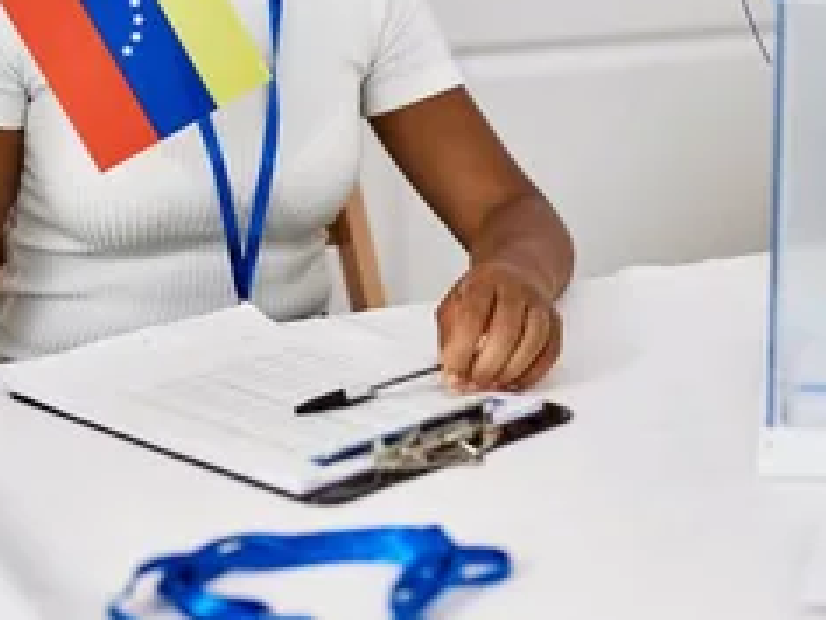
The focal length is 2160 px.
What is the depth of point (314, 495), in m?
1.137
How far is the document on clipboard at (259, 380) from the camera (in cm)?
121.4
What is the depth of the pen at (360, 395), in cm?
120.2
